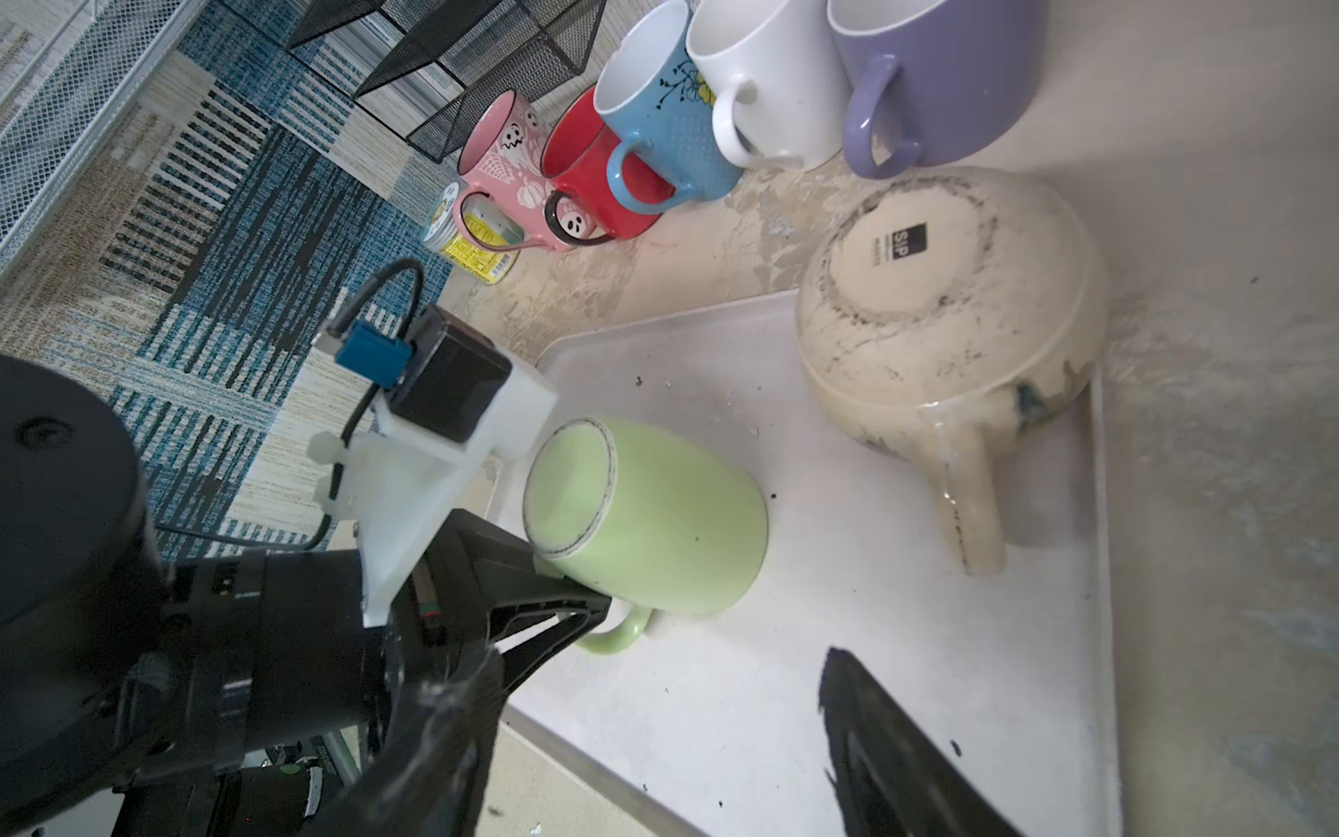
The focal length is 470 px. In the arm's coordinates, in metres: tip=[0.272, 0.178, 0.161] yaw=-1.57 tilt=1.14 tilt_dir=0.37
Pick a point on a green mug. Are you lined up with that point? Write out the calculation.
Green mug: at (653, 507)
Going straight down, the gripper lands at: (872, 695)
Error right in the image: about -0.050 m
Error up in the image: about 0.063 m
Image right, in the arm's axes = (cos(yaw), sin(yaw)) = (cos(-1.57), sin(-1.57)) = (0.001, -1.000)
Image up, in the arm's axes = (-sin(yaw), cos(yaw)) = (1.000, 0.001)
Move = error right * image right + error up * image up = -0.050 * (0.001, -1.000) + 0.063 * (1.000, 0.001) = (0.063, 0.050) m
Target = tip + move = (0.272, 0.178) + (0.063, 0.050) = (0.335, 0.228) m
Distance to move = sqrt(0.063^2 + 0.050^2) = 0.080 m
Lined up (within 0.02 m)? 0.080 >= 0.02, so no
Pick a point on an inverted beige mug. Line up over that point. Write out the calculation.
Inverted beige mug: at (943, 326)
Going straight down, the gripper lands at: (872, 695)
Error right in the image: about 0.067 m
Error up in the image: about 0.087 m
Image right, in the arm's axes = (cos(yaw), sin(yaw)) = (cos(-1.57), sin(-1.57)) = (0.001, -1.000)
Image up, in the arm's axes = (-sin(yaw), cos(yaw)) = (1.000, 0.001)
Move = error right * image right + error up * image up = 0.067 * (0.001, -1.000) + 0.087 * (1.000, 0.001) = (0.087, -0.067) m
Target = tip + move = (0.272, 0.178) + (0.087, -0.067) = (0.359, 0.111) m
Distance to move = sqrt(0.087^2 + (-0.067)^2) = 0.110 m
Lined up to begin with (within 0.02 m)? 0.110 >= 0.02, so no
